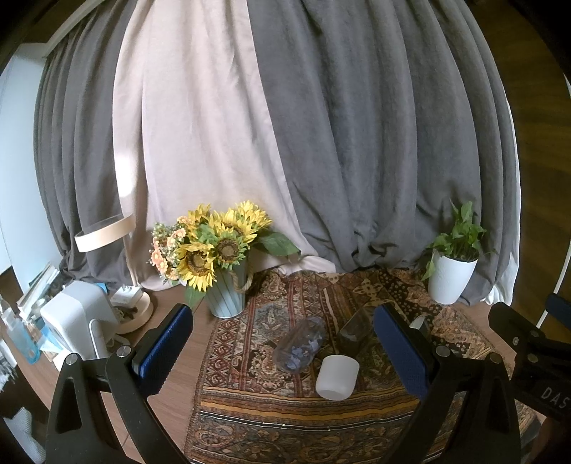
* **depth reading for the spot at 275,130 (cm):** 52.7
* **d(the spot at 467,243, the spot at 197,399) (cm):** 67.6
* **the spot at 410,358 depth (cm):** 6.6
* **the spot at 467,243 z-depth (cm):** 39.2
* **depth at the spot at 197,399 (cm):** 30.4
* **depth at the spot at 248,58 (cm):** 42.9
